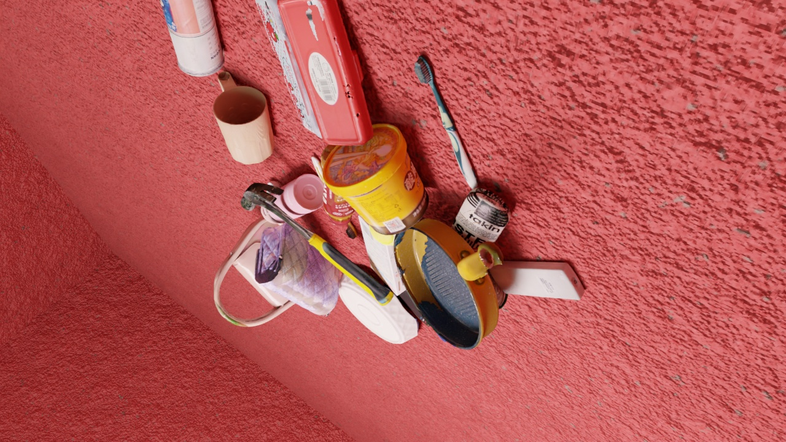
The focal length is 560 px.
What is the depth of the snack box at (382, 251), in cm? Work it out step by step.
Edges: (359, 217), (397, 295)
Real size ≈ 15.3 cm
Size in the image = √((397 − 359)² + (295 − 217)²) = 87 px
Distance = focal length × real size / size in the image = 560 × 15.3 / 87 = 98.5 cm
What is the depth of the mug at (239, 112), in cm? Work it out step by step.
Edges: (227, 71), (246, 164)
Real size ≈ 15.8 cm
Size in the image = √((246 − 227)² + (164 − 71)²) = 95 px
Distance = focal length × real size / size in the image = 560 × 15.8 / 95 = 93.1 cm
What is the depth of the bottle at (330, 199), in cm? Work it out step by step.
Edges: (324, 149), (346, 223)
Real size ≈ 12.5 cm
Size in the image = √((346 − 324)² + (223 − 149)²) = 77 px
Distance = focal length × real size / size in the image = 560 × 12.5 / 77 = 90.9 cm
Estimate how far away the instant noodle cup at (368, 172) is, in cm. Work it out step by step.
Edges: (349, 145), (397, 234)
Real size ≈ 13.6 cm
Size in the image = √((397 − 349)² + (234 − 145)²) = 101 px
Distance = focal length × real size / size in the image = 560 × 13.6 / 101 = 75.4 cm
